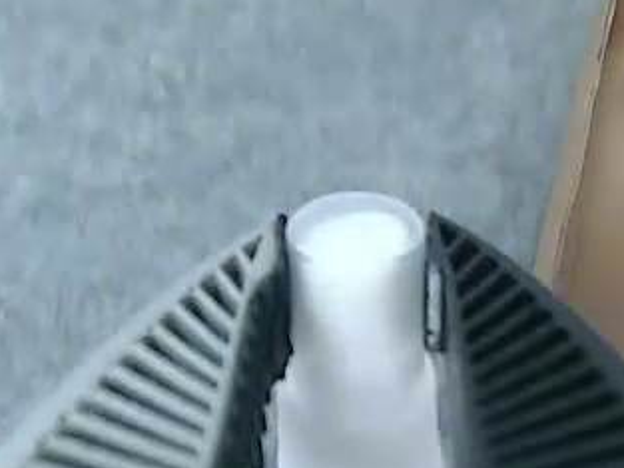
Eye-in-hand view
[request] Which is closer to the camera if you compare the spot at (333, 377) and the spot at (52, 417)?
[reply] the spot at (52, 417)
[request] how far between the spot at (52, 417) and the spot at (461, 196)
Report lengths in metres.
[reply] 0.216 m
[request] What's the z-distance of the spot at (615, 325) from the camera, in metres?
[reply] 0.283 m
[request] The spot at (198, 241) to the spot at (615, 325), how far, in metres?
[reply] 0.139 m
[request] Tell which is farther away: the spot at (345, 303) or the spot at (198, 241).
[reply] the spot at (198, 241)
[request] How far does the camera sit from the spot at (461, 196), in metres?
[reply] 0.300 m
